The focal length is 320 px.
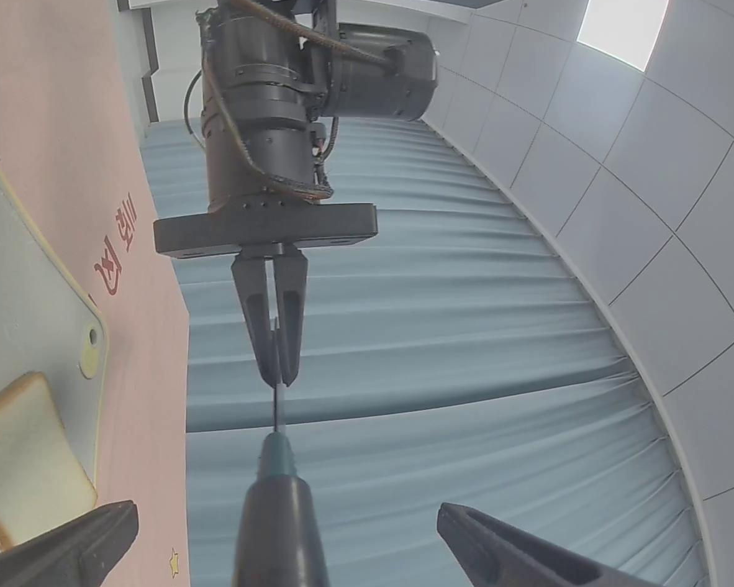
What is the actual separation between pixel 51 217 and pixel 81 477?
176 mm

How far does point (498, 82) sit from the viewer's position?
245.4 cm

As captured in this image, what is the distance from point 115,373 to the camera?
0.734 ft

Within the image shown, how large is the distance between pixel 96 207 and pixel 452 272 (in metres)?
1.605

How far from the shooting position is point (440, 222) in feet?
6.582

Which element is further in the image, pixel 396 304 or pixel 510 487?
pixel 396 304

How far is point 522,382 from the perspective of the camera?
1.303m

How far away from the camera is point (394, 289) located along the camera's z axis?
58.78 inches

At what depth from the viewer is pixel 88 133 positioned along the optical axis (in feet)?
0.676

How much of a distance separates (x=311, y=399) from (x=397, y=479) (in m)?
0.377

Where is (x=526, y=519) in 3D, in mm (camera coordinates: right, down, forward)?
(584, 725, 906)

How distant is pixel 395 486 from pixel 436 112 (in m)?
3.550

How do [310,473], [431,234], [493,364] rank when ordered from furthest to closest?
[431,234] → [493,364] → [310,473]

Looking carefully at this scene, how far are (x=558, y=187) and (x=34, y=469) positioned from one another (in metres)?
2.657

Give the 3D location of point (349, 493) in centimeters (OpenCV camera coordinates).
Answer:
(-3.1, 59.0, 84.8)

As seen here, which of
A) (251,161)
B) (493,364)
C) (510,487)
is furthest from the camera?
(493,364)

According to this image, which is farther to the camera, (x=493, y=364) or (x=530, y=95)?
(x=530, y=95)

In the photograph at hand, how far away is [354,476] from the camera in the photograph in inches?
35.33

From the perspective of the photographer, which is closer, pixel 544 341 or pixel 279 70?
pixel 279 70

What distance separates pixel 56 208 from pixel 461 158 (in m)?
3.220

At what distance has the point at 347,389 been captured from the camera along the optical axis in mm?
1066

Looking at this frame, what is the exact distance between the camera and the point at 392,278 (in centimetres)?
153.4

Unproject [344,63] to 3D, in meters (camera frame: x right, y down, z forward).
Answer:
(-0.006, -0.126, 0.161)
